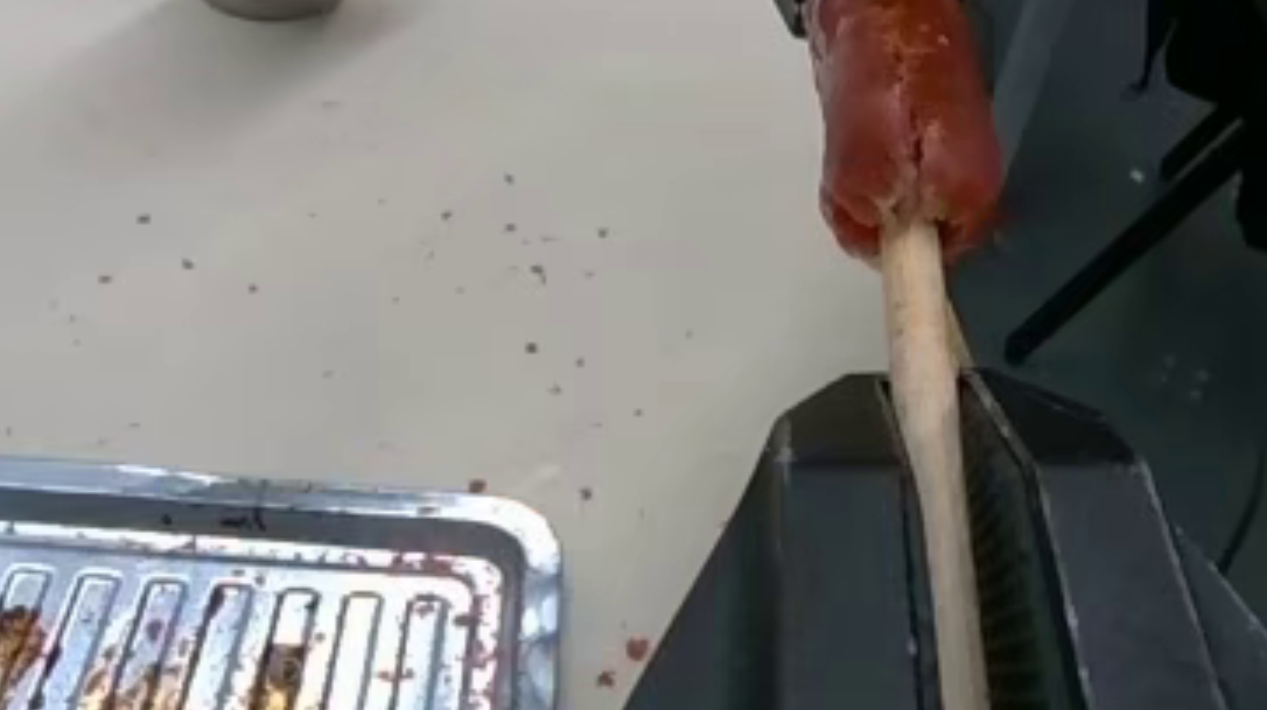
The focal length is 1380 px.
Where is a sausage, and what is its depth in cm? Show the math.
Position in the image: (890, 43)
Opposite edges: (813, 64), (974, 52)
Size in the image = sqrt((974 - 813)^2 + (64 - 52)^2) = 161 px
True size: about 1.6 cm
Distance from the camera = focal length * true size / size in the image = 1380 * 1.6 / 161 = 13.7 cm
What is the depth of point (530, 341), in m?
0.346
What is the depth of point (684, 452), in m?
0.324
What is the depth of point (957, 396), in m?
0.095
